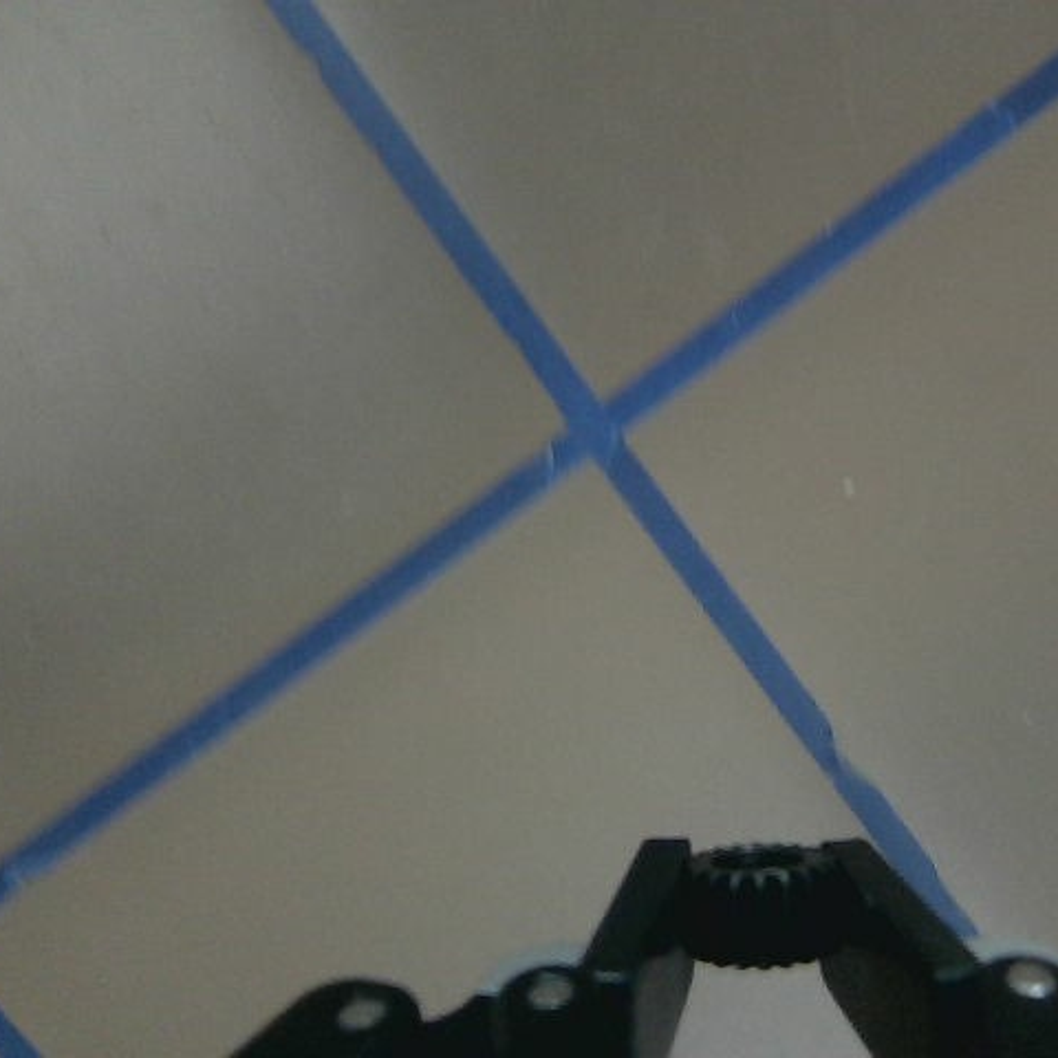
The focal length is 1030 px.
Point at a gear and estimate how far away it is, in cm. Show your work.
Position in the image: (765, 904)
Endpoints: (686, 905), (845, 905)
Size in the image = 845 - 686 = 159 px
Real size ~ 2.1 cm
Depth = focal length * real size / size in the image = 1030 * 2.1 / 159 = 13.6 cm
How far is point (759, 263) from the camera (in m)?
0.28
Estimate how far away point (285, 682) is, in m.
0.29
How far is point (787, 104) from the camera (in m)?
0.27
